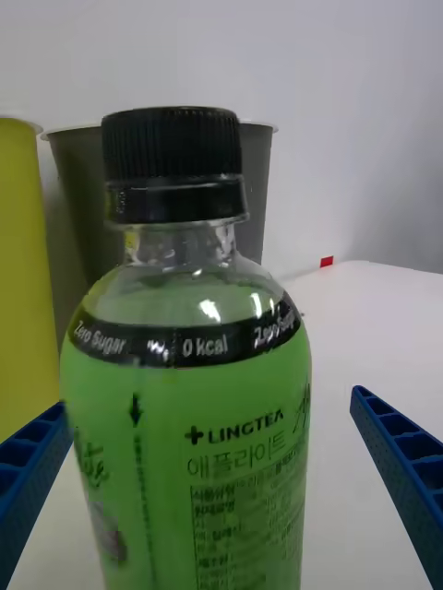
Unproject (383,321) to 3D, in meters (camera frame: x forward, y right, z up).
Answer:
(0.466, 0.210, -0.032)

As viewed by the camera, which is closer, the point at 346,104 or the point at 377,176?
the point at 346,104

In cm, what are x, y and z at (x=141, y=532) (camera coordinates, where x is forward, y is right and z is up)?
(7.7, -1.7, -5.1)

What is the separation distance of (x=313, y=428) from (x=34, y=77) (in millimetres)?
402

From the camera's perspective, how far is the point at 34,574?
0.187m

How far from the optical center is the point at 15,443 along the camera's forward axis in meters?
0.115

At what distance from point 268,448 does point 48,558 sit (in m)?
0.194

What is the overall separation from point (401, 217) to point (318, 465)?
28.03 inches

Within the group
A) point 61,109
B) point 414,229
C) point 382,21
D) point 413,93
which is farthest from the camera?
point 414,229

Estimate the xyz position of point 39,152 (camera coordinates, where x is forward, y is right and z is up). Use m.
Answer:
(0.358, -0.180, 0.144)

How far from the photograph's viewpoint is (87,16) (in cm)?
35.6

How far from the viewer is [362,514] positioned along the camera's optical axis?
21.1 cm

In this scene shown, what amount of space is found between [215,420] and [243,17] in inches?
21.16

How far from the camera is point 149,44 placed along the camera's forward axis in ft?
1.300

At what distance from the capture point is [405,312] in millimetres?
485

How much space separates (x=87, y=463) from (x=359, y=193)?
28.56 inches

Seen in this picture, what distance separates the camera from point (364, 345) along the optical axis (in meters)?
0.407

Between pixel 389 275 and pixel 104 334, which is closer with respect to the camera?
pixel 104 334

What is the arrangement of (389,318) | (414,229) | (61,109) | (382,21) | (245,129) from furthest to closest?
(414,229)
(382,21)
(389,318)
(61,109)
(245,129)

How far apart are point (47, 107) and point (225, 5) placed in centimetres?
25.6

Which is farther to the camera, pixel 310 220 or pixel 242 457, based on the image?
pixel 310 220

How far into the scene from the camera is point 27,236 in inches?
8.78

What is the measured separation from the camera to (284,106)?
528mm
